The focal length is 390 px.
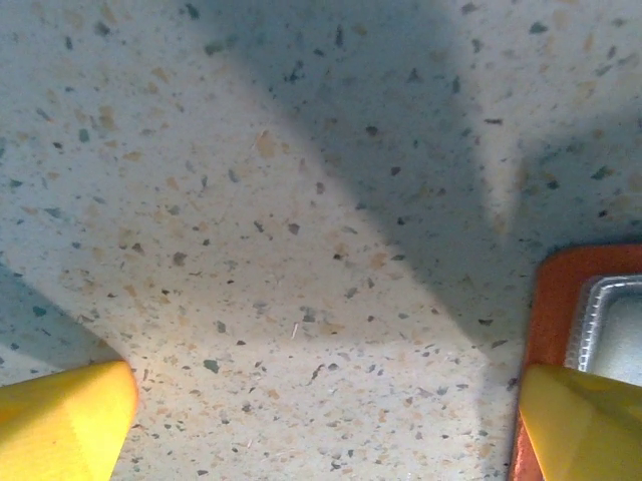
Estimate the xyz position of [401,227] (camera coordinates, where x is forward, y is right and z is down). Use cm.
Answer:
(7.7, 1.6, -0.2)

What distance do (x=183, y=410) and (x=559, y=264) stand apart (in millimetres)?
94

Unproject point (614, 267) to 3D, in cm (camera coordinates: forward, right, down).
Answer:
(7.9, 6.0, 0.6)

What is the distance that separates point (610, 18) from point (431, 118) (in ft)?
0.101

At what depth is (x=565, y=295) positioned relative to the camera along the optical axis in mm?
82

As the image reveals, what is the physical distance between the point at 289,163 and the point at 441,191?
2.9cm

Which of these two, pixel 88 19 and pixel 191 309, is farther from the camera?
pixel 191 309

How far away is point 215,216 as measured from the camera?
0.075 m

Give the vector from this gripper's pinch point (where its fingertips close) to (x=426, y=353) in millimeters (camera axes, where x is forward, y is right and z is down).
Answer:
(-2, 23, -8)

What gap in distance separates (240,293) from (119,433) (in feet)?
0.144

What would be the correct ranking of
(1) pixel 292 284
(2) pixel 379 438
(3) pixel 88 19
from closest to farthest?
(3) pixel 88 19, (1) pixel 292 284, (2) pixel 379 438

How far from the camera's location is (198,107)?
0.066 metres

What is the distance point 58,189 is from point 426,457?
110 mm

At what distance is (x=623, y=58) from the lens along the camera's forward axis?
0.210 ft

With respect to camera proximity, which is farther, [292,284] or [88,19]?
[292,284]

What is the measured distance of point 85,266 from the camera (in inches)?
3.13

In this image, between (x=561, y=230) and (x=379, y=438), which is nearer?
(x=561, y=230)

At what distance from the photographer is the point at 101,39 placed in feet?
0.202

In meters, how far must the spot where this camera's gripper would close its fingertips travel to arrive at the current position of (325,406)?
0.009

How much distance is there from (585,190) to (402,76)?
0.042m

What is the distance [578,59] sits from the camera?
6.4cm

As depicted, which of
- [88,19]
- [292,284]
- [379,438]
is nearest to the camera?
[88,19]

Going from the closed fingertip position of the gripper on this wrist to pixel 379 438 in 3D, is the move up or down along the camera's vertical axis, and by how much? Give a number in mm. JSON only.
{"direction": "down", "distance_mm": 19}

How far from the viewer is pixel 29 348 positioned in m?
0.089

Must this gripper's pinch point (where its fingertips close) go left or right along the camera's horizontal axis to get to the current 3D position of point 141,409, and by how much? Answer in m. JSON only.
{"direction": "left", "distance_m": 0.046}

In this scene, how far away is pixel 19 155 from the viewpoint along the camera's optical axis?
6.9cm

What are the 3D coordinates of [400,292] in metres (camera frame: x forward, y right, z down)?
(0.083, 0.017, 0.011)
